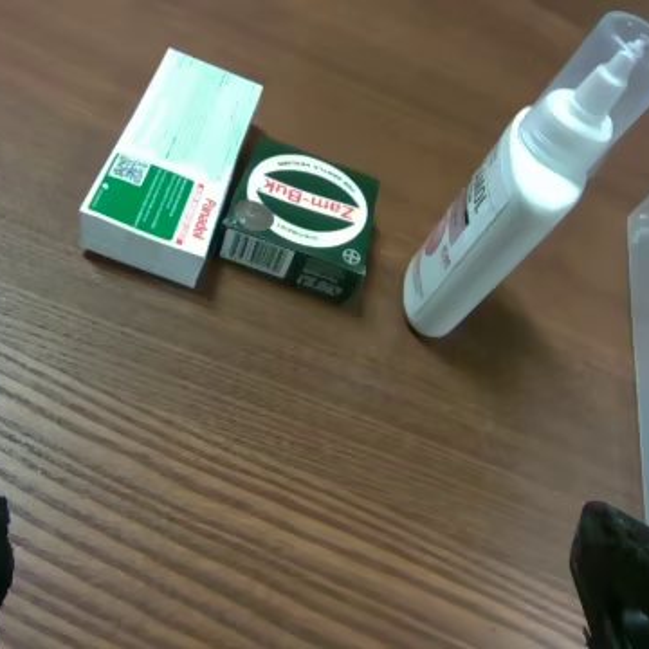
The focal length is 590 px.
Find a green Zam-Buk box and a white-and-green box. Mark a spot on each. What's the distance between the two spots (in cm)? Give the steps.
Green Zam-Buk box: at (300, 217), depth ≈ 25.7 cm
White-and-green box: at (155, 199), depth ≈ 23.6 cm
Difference across the image ≈ 5.8 cm
Depth difference = 25.7 − 23.6 = 2.1 cm
Straight-line distance = √(difference across the image² + depth difference²) = √(5.8² + 2.1²) = 6.2 cm
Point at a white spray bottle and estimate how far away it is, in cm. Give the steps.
Pixel: (529, 182)
Opposite edges: (496, 147), (572, 207)
Size in pixels = √((572 − 496)² + (207 − 147)²) = 97 px
True size ≈ 3.5 cm
Distance from the camera = focal length × true size ÷ size in pixels = 590 × 3.5 ÷ 97 = 21.3 cm
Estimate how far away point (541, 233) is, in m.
0.209
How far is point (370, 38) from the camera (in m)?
0.404
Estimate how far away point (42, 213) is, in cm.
24.7
